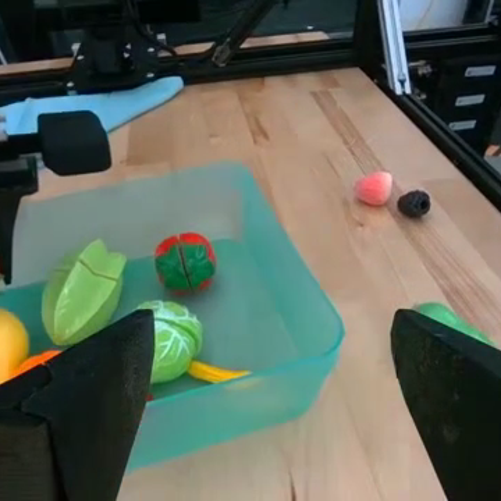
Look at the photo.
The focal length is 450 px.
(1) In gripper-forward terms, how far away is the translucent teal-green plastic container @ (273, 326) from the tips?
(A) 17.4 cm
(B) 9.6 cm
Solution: (A) 17.4 cm
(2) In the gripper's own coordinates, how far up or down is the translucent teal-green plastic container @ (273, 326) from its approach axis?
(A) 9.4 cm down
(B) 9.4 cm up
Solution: (A) 9.4 cm down
